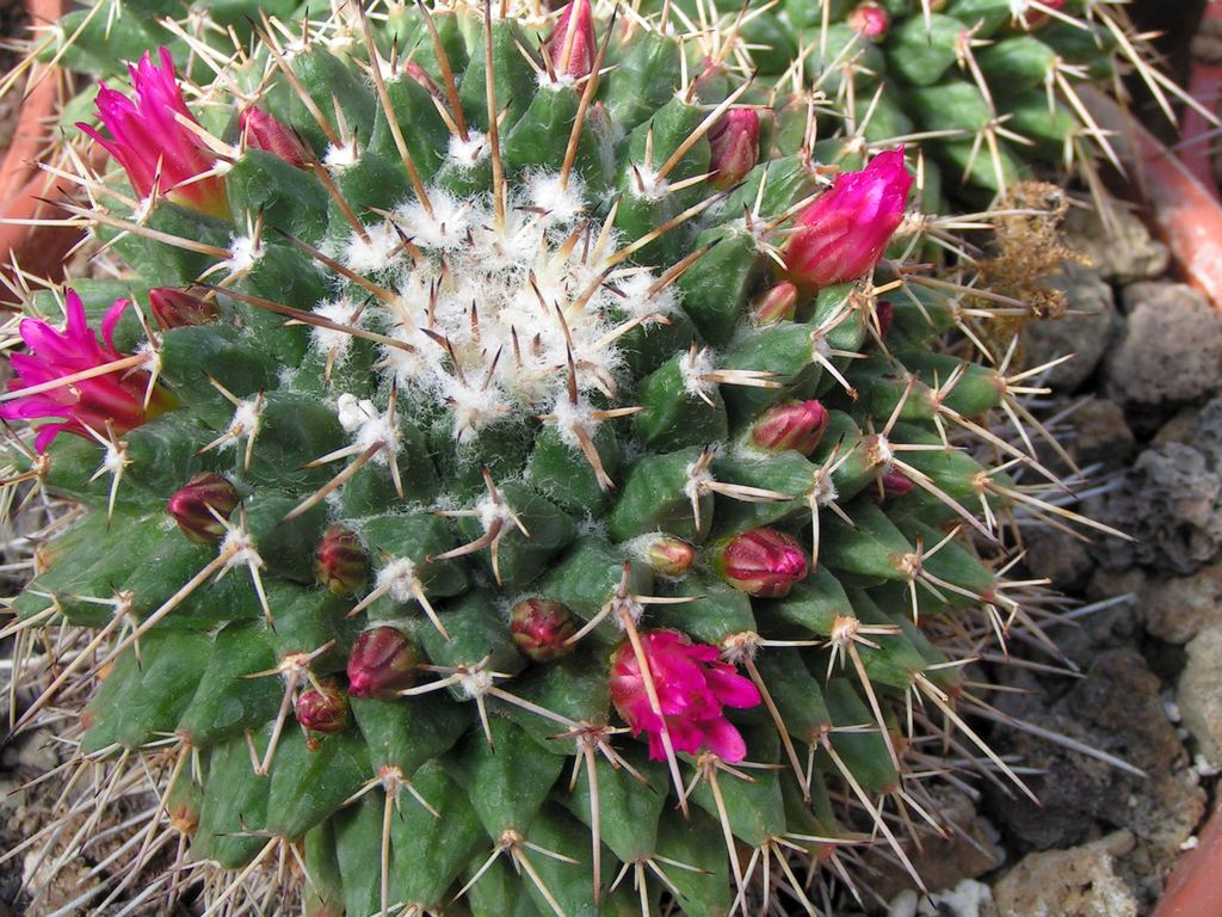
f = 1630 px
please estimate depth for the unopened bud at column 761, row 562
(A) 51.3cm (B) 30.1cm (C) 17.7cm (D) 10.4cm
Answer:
(C)
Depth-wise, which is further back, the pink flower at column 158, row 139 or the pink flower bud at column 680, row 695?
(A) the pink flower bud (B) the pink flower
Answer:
(B)
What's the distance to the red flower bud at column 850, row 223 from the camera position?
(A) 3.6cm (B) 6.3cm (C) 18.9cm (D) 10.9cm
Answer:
(C)
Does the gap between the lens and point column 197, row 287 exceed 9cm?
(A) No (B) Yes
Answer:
(B)
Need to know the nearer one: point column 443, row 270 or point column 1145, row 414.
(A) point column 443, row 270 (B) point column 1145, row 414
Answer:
(A)
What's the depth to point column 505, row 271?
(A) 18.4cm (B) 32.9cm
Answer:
(A)
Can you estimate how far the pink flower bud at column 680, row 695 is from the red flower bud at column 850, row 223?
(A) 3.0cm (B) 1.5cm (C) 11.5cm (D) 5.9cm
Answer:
(D)
